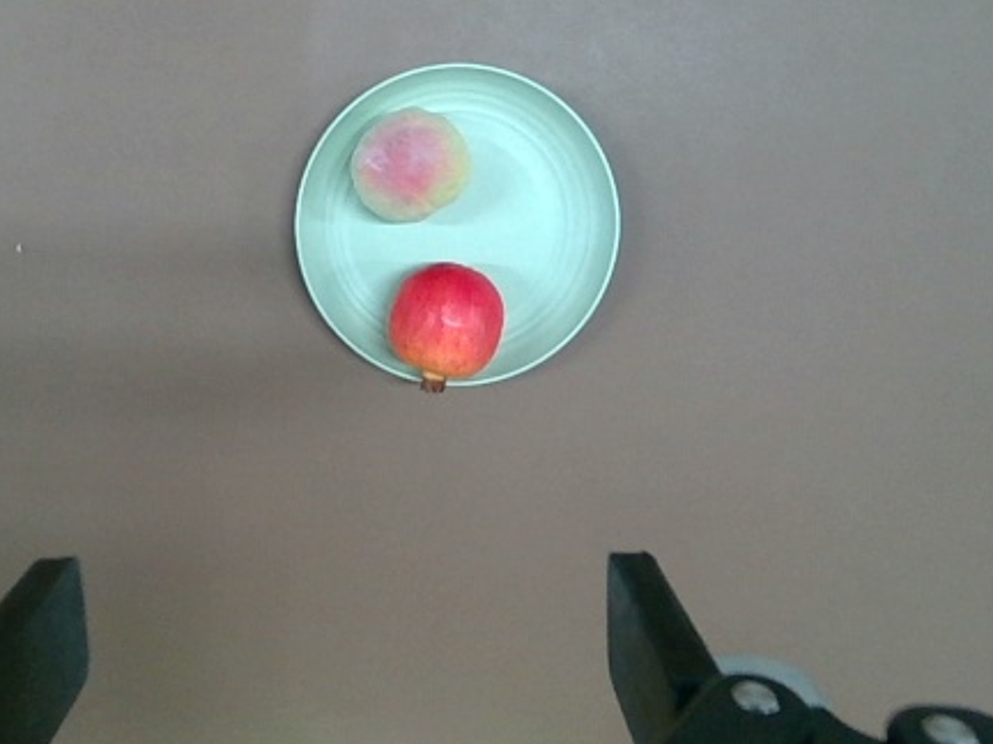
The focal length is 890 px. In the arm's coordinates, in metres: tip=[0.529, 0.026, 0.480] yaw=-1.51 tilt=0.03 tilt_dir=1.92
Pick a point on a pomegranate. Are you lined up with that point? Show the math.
Pomegranate: pixel (449, 311)
Where the gripper would land: (400, 249)
Error right in the image ~ 0.033 m
Error up in the image ~ -0.033 m
Image right, in the arm's axes = (cos(yaw), sin(yaw)) = (cos(-1.51), sin(-1.51)) = (0.061, -0.998)
Image up, in the arm's axes = (-sin(yaw), cos(yaw)) = (0.998, 0.061)
Move = error right * image right + error up * image up = 0.033 * (0.061, -0.998) + (-0.033) * (0.998, 0.061) = (-0.031, -0.035) m
New position = tip + move = (0.529, 0.026) + (-0.031, -0.035) = (0.498, -0.009) m
Distance to move = sqrt((-0.031)**2 + (-0.035)**2) = 0.047 m
Lined up (within 0.02 m)? 0.047 >= 0.02, so no
